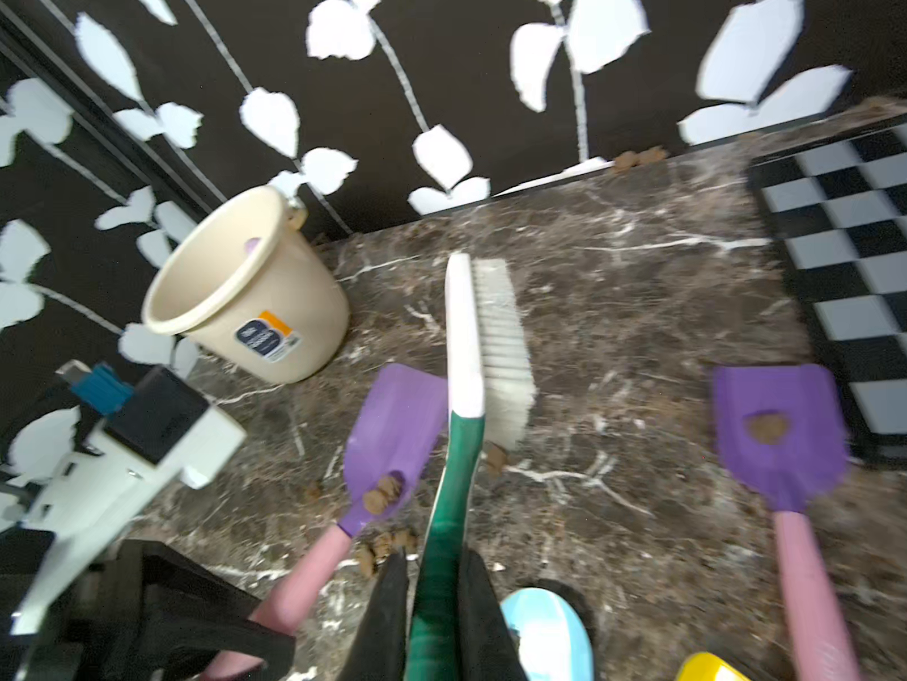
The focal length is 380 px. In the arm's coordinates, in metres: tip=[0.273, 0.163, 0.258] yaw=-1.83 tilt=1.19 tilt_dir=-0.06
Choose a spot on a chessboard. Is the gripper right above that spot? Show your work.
Chessboard: at (866, 200)
Going straight down, the gripper lands at: (430, 567)
Error right in the image ≈ 0.288 m
Error up in the image ≈ 0.266 m
Image right, in the arm's axes = (cos(yaw), sin(yaw)) = (cos(-1.83), sin(-1.83)) = (-0.256, -0.967)
Image up, in the arm's axes = (-sin(yaw), cos(yaw)) = (0.967, -0.256)
Move = error right × image right + error up × image up = 0.288 × (-0.256, -0.967) + 0.266 × (0.967, -0.256) = (0.183, -0.347) m
New position = tip + move = (0.273, 0.163) + (0.183, -0.347) = (0.456, -0.184) m
Distance to move = √(0.183² + (-0.347)²) = 0.392 m
Lined up (within 0.02 m)? 0.392 ≥ 0.02, so no
